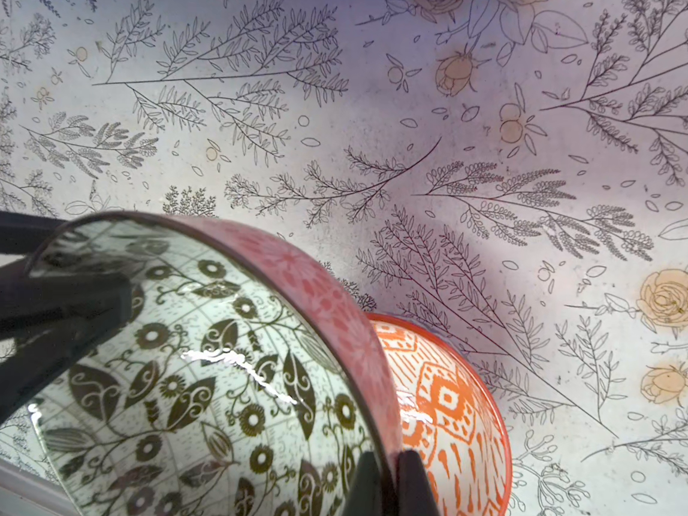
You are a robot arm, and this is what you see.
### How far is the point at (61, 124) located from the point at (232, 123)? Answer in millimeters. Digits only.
130

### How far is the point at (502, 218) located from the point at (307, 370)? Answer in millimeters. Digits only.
118

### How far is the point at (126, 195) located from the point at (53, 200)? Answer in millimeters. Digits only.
64

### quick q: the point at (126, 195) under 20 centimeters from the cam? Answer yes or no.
no

